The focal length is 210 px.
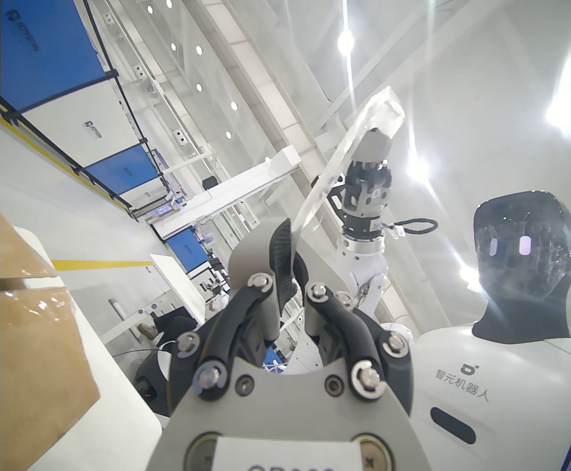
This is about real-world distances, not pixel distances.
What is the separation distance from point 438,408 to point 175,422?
41.0 centimetres

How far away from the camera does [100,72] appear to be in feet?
6.598

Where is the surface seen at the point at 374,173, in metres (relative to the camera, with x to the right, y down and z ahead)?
(0.112, -0.084, 0.287)

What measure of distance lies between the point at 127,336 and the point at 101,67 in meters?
2.644

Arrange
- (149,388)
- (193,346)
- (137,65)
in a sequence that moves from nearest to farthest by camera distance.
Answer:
(193,346), (149,388), (137,65)

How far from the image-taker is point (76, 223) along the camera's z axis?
220.3cm

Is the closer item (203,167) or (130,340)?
(130,340)

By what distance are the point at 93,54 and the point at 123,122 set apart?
1056 millimetres

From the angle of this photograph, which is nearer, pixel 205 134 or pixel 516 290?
pixel 516 290

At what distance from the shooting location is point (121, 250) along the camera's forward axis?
2995 millimetres

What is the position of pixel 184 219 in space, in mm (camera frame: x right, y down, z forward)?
(-2787, -412, 5462)

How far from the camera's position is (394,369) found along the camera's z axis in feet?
0.209

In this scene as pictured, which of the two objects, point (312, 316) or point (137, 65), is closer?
point (312, 316)

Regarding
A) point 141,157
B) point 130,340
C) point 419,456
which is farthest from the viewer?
point 141,157

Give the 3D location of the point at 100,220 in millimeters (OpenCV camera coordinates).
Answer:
(-2760, -215, 2937)

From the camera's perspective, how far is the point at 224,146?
654.2 cm

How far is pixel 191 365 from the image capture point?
0.065m

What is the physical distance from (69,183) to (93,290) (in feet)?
5.908

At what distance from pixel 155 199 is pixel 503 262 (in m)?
6.135

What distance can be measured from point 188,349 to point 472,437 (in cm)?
39.5

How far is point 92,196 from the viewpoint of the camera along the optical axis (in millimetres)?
3171

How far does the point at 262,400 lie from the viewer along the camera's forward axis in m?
0.055

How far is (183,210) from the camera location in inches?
214.34
